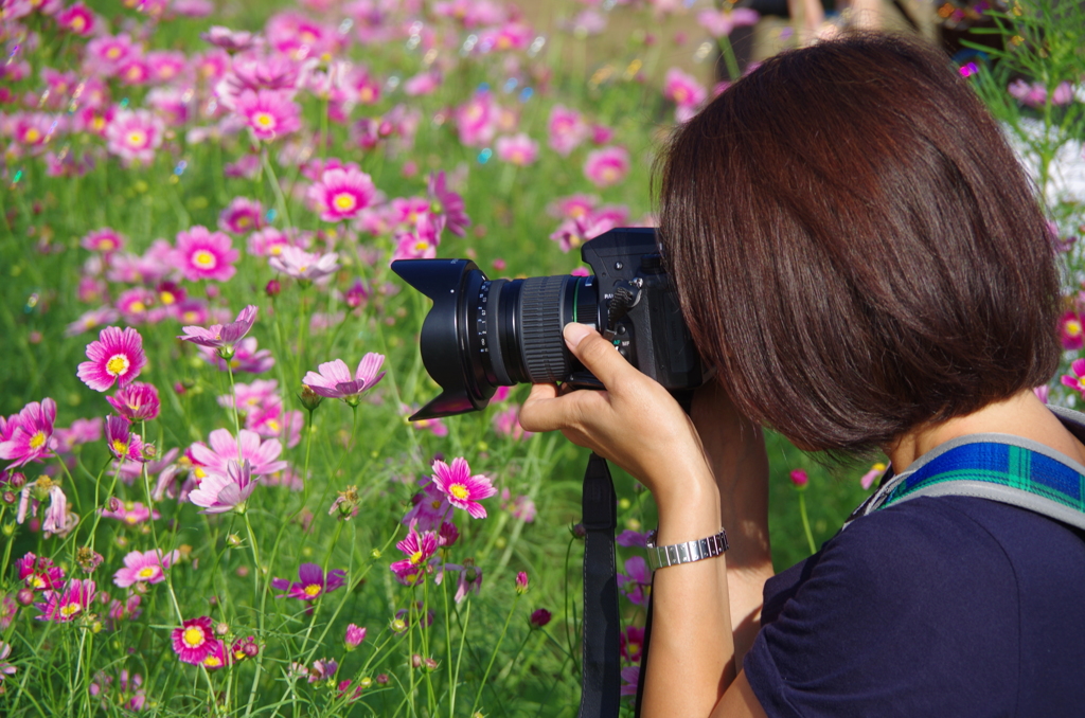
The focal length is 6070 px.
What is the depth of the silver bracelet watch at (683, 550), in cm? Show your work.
Opposite edges: (647, 553), (726, 533)
Real size: about 5.0 cm
Apparent size = sqrt((726 - 647)^2 + (553 - 533)^2) = 81 px
Depth = focal length * real size / apparent size = 6070 * 5.0 / 81 = 374.7 cm
